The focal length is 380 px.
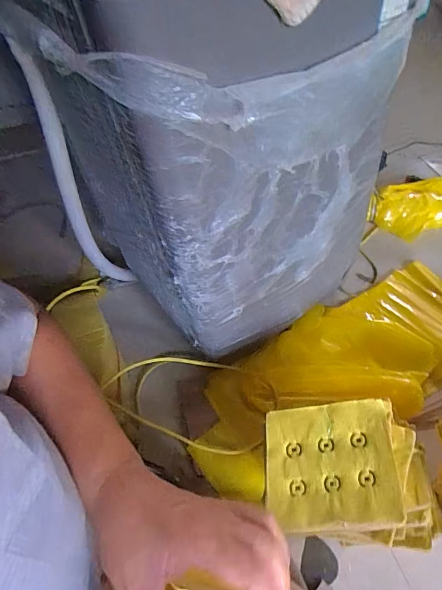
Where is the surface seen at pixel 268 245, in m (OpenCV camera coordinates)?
(0.083, -0.084, 0.633)

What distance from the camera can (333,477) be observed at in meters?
0.544

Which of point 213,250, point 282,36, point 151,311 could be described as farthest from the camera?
point 151,311

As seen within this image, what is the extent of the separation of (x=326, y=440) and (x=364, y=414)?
7.0cm

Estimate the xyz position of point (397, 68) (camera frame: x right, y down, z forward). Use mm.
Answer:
(268, -344, 540)

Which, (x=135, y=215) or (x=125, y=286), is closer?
(x=135, y=215)

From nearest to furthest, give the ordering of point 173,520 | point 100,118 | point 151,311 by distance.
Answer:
point 173,520, point 100,118, point 151,311

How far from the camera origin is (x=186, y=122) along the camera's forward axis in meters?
0.418

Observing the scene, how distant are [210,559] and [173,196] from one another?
381 mm

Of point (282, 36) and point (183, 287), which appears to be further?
point (183, 287)

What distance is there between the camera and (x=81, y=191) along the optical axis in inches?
32.92

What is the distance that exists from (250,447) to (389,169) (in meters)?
1.097

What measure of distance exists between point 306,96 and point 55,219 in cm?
107.7

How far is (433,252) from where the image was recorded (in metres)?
1.048

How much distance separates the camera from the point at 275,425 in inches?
24.04

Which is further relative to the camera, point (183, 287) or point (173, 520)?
point (183, 287)

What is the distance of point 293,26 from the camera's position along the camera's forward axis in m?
0.397

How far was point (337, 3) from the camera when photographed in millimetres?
402

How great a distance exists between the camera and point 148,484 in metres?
0.298

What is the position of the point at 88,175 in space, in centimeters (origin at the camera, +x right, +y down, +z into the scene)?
(-23.3, -22.0, 73.9)

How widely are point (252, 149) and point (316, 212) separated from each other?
0.713ft

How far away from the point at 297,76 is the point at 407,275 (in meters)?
0.765

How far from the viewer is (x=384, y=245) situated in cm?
108.5
